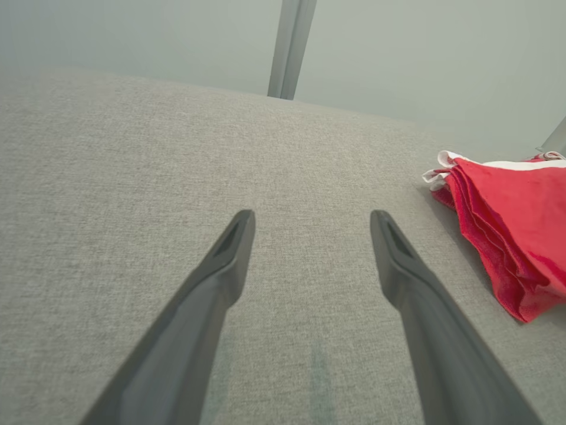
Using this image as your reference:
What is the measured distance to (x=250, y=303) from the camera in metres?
0.16

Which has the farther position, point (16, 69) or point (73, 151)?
point (16, 69)

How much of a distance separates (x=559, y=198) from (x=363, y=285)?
21.8 cm

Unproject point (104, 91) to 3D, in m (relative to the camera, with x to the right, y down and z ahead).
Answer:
(-0.186, -0.127, 0.300)

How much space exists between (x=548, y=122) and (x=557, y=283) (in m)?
1.09

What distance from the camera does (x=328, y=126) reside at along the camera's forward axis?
34.5cm

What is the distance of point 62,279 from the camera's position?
5.94 inches

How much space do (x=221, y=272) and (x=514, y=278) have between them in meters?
0.23

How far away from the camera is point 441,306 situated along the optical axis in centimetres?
6.6

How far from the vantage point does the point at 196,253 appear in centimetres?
17.6

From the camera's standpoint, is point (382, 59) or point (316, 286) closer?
point (316, 286)

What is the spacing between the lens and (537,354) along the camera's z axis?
17.4 centimetres

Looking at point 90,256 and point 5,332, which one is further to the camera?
point 90,256

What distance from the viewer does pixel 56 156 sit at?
21.1 centimetres

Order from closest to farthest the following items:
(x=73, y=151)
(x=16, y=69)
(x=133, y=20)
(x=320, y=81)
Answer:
(x=73, y=151) < (x=16, y=69) < (x=133, y=20) < (x=320, y=81)

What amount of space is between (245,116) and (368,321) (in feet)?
0.80

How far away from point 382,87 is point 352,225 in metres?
0.67

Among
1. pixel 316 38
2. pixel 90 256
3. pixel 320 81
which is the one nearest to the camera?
pixel 90 256

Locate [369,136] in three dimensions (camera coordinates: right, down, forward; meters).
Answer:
(0.108, -0.095, 0.344)

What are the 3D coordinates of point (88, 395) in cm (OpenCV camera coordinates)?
(-8.1, 7.6, 12.2)

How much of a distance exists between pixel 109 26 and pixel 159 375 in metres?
0.72

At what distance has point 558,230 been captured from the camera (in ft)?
0.71

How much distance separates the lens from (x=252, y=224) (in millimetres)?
100
